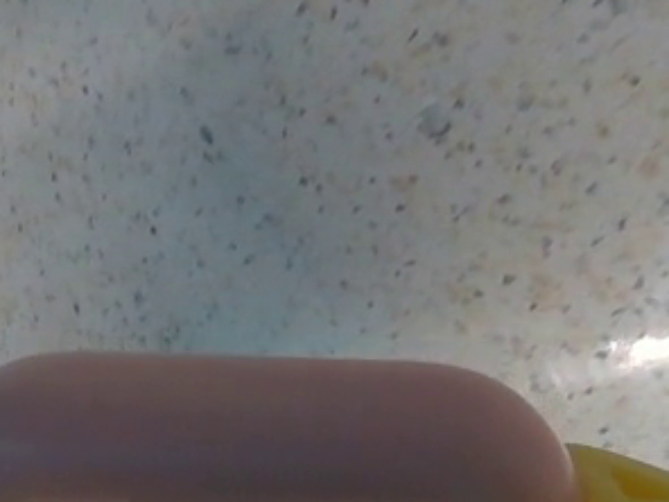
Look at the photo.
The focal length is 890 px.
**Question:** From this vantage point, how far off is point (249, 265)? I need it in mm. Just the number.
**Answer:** 248

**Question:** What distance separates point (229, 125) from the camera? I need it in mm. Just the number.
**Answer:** 228

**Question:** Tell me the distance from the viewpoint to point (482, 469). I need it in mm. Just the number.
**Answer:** 73

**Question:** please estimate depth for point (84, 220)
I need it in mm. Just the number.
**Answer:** 271

